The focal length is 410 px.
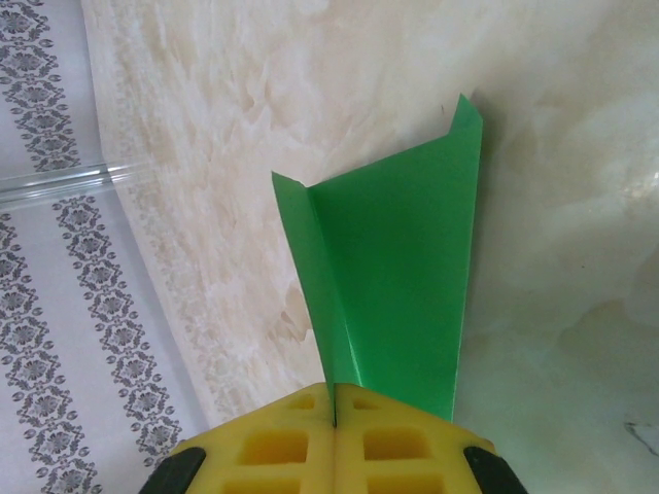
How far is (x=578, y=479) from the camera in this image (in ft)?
0.336

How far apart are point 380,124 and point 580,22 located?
0.058 metres

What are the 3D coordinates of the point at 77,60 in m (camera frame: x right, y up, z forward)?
(-0.332, 0.252, 0.528)

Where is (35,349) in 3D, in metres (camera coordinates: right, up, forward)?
(-0.469, -0.156, 0.639)

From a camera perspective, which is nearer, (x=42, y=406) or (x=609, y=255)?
(x=609, y=255)

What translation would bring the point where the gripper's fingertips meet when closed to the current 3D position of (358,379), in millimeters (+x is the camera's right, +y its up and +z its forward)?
(10, -11, 52)

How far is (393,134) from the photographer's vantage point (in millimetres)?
119

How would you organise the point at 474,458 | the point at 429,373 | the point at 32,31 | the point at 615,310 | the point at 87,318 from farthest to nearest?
the point at 87,318 → the point at 32,31 → the point at 429,373 → the point at 615,310 → the point at 474,458

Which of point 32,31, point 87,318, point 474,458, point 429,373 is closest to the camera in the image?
point 474,458

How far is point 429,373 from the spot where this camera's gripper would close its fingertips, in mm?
45

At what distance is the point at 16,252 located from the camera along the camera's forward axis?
67.5cm

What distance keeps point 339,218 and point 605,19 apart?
84 millimetres

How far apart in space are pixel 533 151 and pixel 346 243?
0.064m

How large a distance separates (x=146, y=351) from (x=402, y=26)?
0.720 meters

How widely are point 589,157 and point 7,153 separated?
2.588ft

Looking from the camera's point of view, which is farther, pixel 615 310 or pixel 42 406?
pixel 42 406

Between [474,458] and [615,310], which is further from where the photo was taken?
[615,310]

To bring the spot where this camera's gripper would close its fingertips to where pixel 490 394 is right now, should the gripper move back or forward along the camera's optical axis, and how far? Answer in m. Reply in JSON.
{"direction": "forward", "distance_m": 0.025}

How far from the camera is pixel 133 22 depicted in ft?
1.011

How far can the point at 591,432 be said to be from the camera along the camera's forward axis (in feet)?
0.313

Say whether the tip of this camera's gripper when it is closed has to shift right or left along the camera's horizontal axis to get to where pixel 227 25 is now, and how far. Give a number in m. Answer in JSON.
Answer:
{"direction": "left", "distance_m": 0.048}

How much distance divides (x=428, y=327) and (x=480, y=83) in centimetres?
6.8

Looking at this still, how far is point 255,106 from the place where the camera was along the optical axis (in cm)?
18.5

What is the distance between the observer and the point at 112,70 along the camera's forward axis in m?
0.427

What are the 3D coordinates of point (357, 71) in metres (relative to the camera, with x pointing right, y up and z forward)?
(0.009, 0.055, 0.124)

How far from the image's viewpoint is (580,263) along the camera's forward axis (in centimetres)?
8.6

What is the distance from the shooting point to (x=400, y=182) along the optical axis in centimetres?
11.1
